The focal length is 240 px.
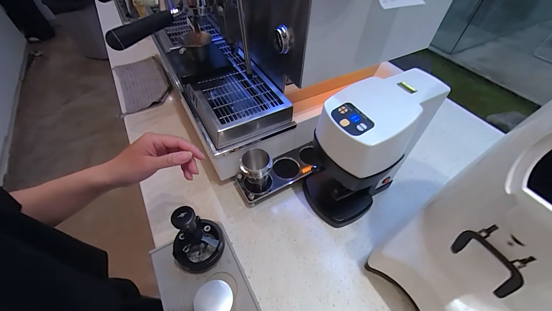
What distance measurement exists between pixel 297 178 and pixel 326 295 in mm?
232

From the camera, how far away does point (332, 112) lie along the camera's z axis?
1.190 ft

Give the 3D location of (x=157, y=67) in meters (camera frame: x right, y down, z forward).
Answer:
(-0.424, -0.315, 0.854)

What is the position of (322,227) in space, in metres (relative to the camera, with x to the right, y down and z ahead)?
(0.099, 0.152, 0.503)

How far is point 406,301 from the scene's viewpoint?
41.8 centimetres

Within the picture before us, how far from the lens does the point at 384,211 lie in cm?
53.3

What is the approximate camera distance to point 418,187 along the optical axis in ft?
1.875

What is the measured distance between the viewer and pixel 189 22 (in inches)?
19.52

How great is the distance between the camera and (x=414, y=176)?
1.930 feet

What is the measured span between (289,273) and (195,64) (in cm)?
48.0

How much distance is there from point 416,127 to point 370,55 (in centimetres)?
21.9

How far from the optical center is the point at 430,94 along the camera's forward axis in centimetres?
35.5

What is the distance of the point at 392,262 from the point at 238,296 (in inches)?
10.79

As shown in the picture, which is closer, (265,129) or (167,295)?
(167,295)

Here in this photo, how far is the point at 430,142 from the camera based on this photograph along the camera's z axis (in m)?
0.673

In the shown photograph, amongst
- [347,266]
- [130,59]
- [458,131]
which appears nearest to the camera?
[347,266]

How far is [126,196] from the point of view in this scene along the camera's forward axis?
1134 millimetres

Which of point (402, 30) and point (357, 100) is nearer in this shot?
point (357, 100)

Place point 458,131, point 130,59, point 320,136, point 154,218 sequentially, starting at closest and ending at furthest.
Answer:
point 320,136 < point 154,218 < point 458,131 < point 130,59

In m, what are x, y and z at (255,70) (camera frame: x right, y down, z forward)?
(-0.050, -0.208, 0.581)

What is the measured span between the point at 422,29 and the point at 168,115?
68.7cm

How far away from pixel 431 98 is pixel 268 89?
310 mm

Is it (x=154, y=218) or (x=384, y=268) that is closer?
(x=384, y=268)
